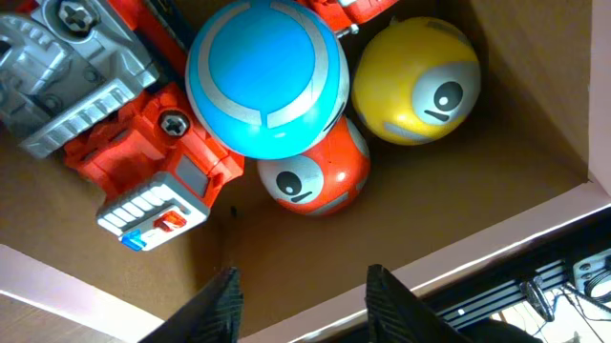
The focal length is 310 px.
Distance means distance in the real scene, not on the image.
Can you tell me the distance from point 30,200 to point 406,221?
0.524 feet

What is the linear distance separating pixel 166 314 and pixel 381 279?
11.9cm

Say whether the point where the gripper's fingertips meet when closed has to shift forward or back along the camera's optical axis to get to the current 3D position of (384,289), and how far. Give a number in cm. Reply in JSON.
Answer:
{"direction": "back", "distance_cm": 2.0}

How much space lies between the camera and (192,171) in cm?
11.9

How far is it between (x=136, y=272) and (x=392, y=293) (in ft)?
0.411

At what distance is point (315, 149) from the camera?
144 mm

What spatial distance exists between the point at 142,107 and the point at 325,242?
0.360 feet

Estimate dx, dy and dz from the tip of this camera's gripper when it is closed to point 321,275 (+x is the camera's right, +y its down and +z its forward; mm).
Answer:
(8, 19, 63)

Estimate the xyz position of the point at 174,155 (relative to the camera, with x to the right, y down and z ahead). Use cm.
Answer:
(-4.9, -0.6, 11.4)

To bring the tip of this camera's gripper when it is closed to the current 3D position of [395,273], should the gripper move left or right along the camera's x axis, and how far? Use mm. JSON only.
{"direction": "right", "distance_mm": 42}

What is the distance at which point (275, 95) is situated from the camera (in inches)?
3.74

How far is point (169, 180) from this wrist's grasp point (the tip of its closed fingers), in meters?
0.057

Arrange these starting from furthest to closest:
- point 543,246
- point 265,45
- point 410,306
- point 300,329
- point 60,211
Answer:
point 543,246, point 300,329, point 60,211, point 265,45, point 410,306

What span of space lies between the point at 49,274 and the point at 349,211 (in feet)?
0.443

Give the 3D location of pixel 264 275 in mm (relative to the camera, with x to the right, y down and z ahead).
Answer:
(-23, 58, 174)

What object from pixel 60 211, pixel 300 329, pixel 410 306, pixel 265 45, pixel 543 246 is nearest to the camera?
pixel 410 306

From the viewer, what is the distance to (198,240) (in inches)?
7.43

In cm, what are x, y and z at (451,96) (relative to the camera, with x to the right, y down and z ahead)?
(6.1, -3.2, 13.1)

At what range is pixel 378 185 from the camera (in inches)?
6.94

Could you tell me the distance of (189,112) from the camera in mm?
118

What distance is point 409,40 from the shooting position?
5.13 inches

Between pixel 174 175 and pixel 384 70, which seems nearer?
pixel 174 175

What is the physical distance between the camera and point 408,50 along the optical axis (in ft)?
0.424

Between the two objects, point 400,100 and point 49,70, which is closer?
point 49,70

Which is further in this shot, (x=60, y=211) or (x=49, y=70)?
(x=60, y=211)

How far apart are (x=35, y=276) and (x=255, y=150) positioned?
0.093m

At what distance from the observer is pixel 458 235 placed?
0.455 ft
